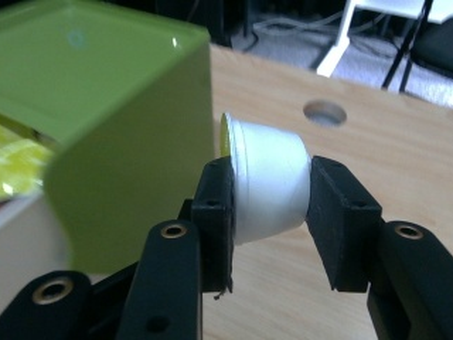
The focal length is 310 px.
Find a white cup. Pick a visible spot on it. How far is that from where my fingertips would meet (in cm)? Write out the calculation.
Where the fingertips would meet: pixel (265, 187), depth ≈ 11.2 cm
White cup: pixel (265, 150), depth ≈ 9.9 cm
Ahead = object depth − fingertip depth = 9.9 − 11.2 = -1.3 cm
Right of the fingertips ≈ -0.1 cm
Down from the fingertips ≈ -1.3 cm
Straight-line distance = √(ahead² + right² + down²) = √((-1.3)² + (-0.1)² + (-1.3)²) = 1.8 cm
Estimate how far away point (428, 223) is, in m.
0.261
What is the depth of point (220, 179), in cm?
8.5
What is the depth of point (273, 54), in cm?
171.3
